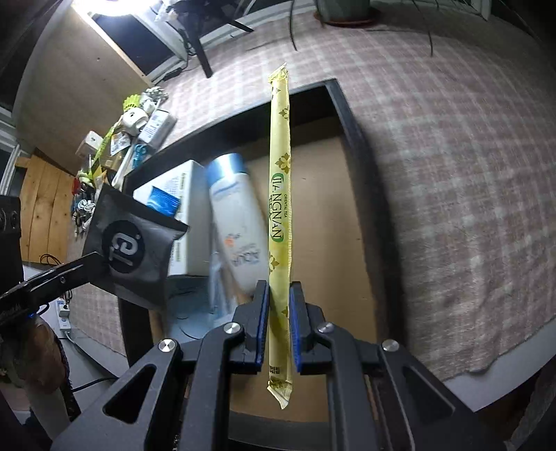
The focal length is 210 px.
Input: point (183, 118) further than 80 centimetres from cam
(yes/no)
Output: No
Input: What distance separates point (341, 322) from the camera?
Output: 17.4 centimetres
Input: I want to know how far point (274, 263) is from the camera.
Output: 11.6 centimetres
